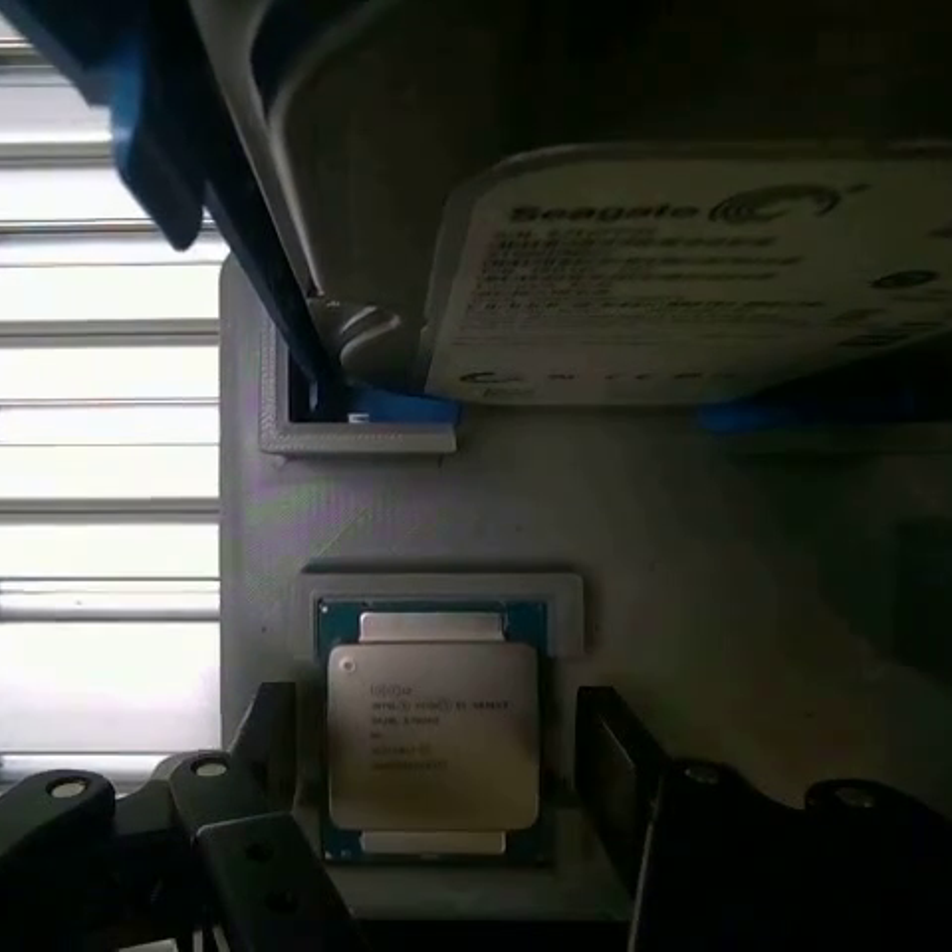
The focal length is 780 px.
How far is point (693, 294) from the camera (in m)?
0.074
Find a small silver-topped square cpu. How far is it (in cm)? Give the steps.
Pixel: (433, 718)
Edges: (328, 736), (538, 736)
Apparent size = 538 − 328 = 210 px
True size ≈ 4.1 cm
Depth = focal length × true size ÷ apparent size = 780 × 4.1 ÷ 210 = 15.2 cm
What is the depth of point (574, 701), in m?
0.165
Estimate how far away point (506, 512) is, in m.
0.165
